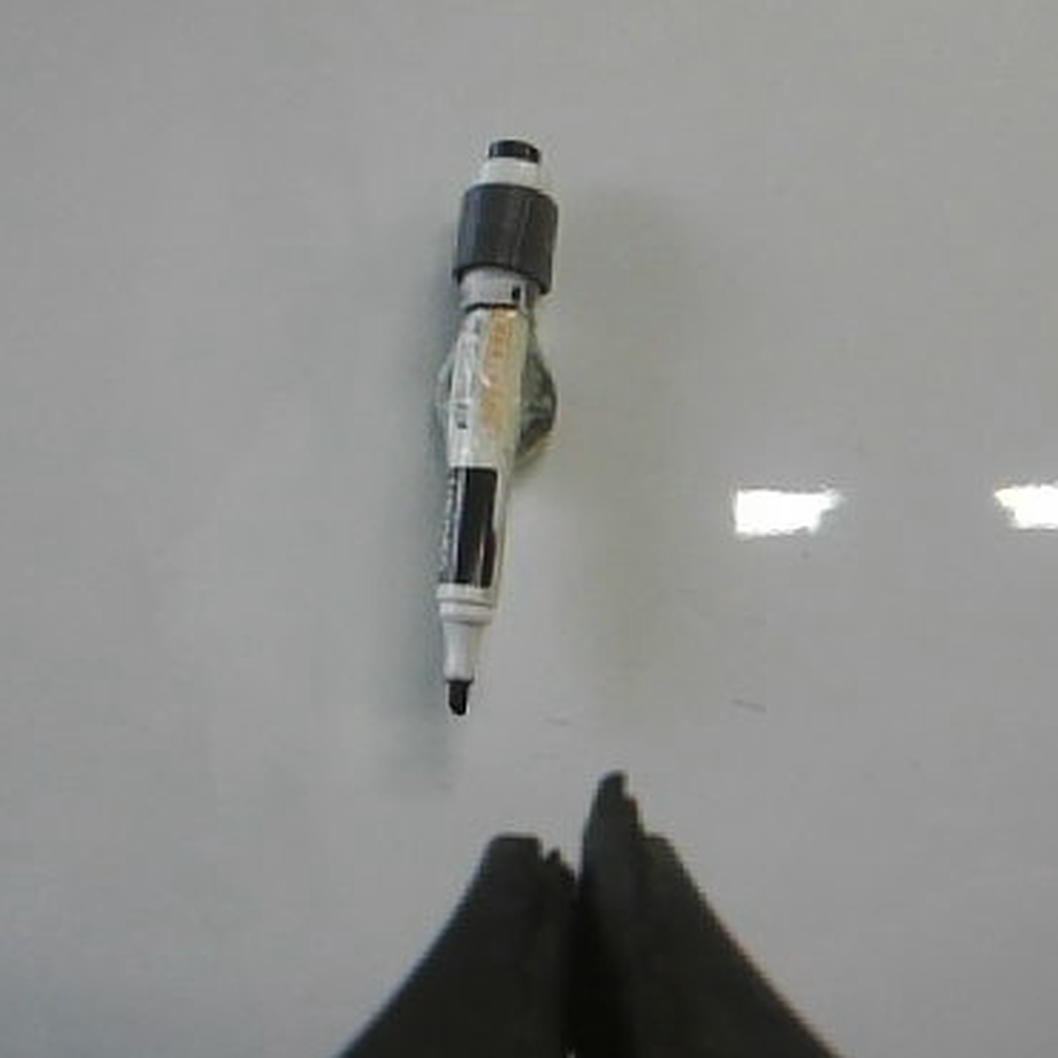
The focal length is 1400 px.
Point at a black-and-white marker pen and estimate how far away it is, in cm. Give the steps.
Position in the image: (478, 424)
Opposite edges: (493, 611), (505, 142)
Span in the image = sqrt((505 - 493)^2 + (611 - 142)^2) = 469 px
Physical span: about 11.3 cm
Distance = focal length * physical span / span in the image = 1400 * 11.3 / 469 = 33.7 cm
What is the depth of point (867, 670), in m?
0.351
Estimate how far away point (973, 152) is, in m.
0.356
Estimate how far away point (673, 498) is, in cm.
35.5
